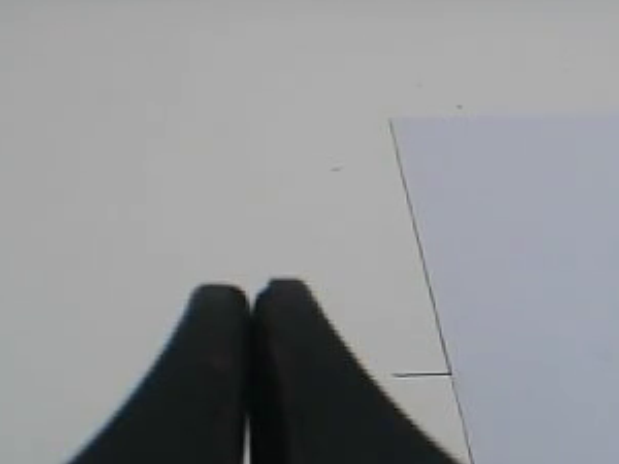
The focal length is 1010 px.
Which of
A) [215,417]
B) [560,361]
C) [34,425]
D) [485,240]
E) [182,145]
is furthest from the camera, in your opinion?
[182,145]

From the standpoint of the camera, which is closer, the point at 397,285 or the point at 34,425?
the point at 34,425

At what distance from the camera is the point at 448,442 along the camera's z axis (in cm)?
34.8

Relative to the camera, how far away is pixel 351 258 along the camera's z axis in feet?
1.367

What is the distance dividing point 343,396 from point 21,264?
34.0cm

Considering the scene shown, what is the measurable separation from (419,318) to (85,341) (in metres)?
0.125

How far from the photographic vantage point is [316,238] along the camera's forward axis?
425 millimetres

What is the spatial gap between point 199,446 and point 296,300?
0.105 ft

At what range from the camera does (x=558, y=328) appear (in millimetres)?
390

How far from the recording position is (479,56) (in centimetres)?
54.5

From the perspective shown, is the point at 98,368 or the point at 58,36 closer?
the point at 98,368

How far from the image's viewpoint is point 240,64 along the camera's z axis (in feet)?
1.752

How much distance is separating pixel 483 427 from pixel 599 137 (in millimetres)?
190

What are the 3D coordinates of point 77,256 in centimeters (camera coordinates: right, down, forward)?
(-9.5, 1.0, 41.3)

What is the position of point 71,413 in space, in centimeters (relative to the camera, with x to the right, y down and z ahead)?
(-8.2, 6.2, 35.3)

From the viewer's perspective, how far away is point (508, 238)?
0.429 metres

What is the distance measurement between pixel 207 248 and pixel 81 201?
0.065m

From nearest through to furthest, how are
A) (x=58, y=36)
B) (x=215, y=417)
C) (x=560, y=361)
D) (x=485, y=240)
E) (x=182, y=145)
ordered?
(x=215, y=417), (x=560, y=361), (x=485, y=240), (x=182, y=145), (x=58, y=36)

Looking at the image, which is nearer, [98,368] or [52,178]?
[98,368]

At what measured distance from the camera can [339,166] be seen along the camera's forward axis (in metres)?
0.465

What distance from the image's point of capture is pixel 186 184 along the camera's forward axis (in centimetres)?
45.2

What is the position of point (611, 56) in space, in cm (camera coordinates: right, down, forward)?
(16.0, -9.4, 54.8)

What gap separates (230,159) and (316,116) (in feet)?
0.179
